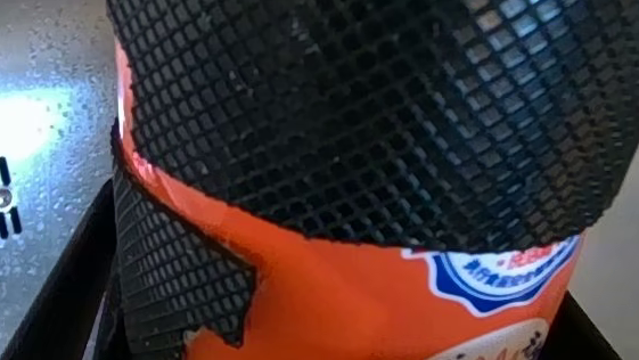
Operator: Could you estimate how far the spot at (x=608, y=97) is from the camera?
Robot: about 6.7 cm
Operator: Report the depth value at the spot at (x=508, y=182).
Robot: about 6.7 cm
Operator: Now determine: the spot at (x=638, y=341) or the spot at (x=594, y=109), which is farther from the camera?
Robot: the spot at (x=638, y=341)
